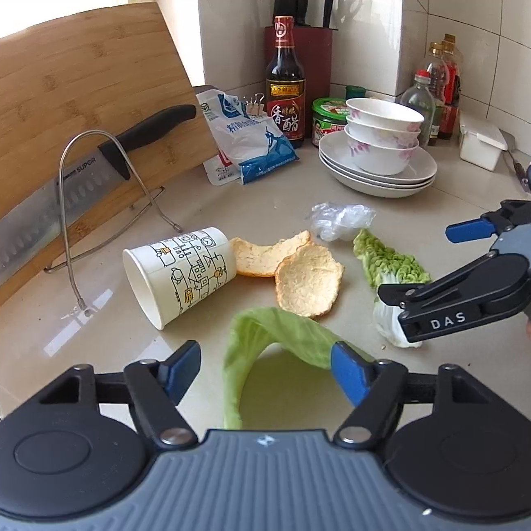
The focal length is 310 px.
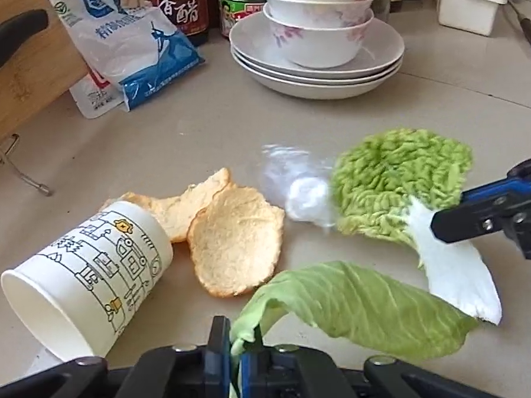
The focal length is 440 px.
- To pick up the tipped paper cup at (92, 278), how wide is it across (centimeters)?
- approx. 5.9 cm
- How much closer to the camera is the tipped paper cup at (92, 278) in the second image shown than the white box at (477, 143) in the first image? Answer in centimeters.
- 27.1 cm
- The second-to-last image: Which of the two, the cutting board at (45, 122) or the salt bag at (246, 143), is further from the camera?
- the salt bag
